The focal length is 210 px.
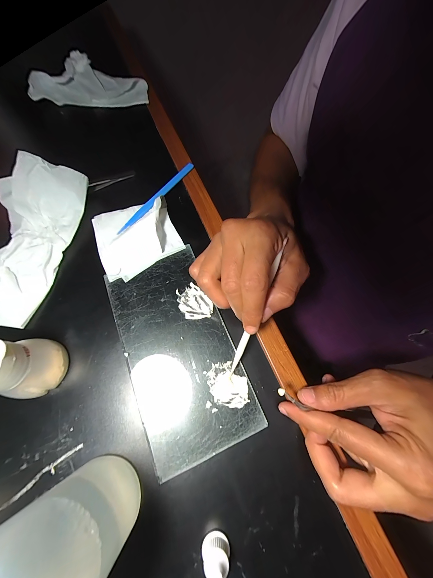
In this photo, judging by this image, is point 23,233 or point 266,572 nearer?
point 266,572

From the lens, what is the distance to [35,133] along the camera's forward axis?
417 millimetres

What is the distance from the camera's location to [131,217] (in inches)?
10.32

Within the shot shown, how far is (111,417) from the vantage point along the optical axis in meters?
0.190

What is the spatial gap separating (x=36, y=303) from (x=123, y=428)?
0.157m

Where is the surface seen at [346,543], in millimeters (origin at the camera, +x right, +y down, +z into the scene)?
(99, 195, 162)

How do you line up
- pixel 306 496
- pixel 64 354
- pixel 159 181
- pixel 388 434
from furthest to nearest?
1. pixel 159 181
2. pixel 64 354
3. pixel 306 496
4. pixel 388 434

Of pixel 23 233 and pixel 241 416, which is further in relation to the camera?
pixel 23 233

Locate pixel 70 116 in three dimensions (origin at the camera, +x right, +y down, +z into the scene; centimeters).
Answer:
(-25.6, -30.3, 37.1)

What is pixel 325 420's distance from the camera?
164 mm

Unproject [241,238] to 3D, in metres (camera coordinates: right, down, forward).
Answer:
(0.021, -0.042, 0.174)

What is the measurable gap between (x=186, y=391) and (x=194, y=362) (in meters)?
0.026

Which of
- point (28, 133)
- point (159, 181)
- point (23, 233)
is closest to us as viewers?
point (23, 233)

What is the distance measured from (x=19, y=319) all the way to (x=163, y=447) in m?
0.191

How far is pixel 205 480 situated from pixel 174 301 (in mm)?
158

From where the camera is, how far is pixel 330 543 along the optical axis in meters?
0.162

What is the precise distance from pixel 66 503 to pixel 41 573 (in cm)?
2.4

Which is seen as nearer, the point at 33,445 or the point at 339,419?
the point at 339,419

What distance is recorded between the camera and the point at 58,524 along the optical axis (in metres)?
0.109

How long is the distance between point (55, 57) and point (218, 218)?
1.614 ft

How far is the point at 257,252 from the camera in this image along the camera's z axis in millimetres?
162

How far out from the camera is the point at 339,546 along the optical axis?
0.532 feet

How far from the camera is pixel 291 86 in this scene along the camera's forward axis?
0.931ft
